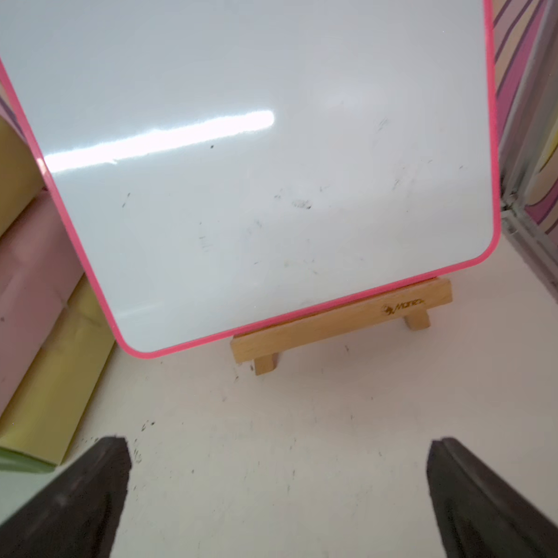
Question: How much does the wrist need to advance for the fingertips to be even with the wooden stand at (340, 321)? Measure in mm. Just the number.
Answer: 165

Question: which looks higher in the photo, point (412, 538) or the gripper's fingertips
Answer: The gripper's fingertips.

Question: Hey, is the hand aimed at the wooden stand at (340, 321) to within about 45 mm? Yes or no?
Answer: No.

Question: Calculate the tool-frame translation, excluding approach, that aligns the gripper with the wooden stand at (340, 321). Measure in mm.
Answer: right by 48, then down by 64

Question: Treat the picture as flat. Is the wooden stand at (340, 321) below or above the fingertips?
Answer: Above.

